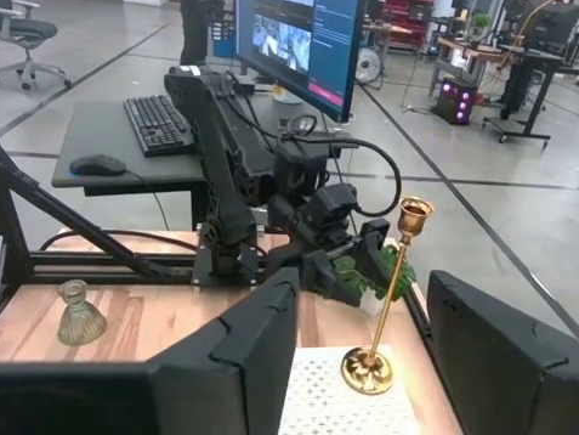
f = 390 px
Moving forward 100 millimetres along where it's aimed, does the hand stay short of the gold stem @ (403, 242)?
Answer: Yes
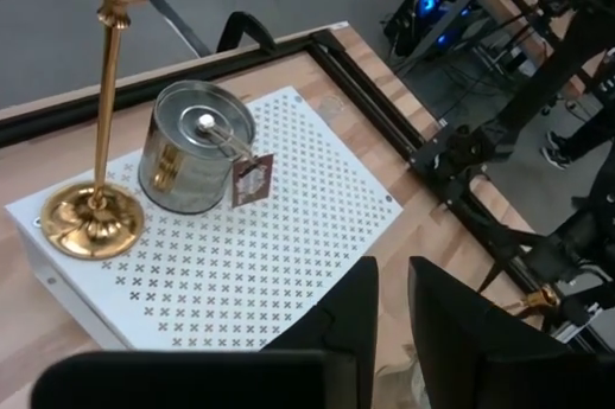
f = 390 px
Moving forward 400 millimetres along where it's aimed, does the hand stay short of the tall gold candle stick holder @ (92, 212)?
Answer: No
